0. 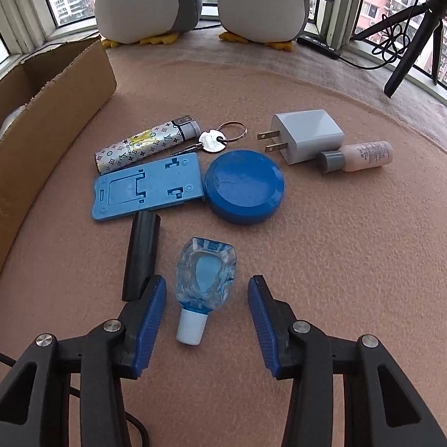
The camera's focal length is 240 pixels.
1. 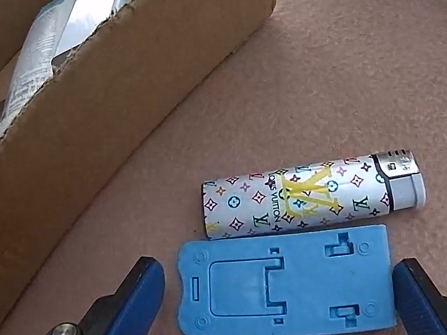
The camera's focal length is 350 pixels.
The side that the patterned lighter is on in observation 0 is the left.
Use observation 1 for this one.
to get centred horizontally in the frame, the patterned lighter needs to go left.
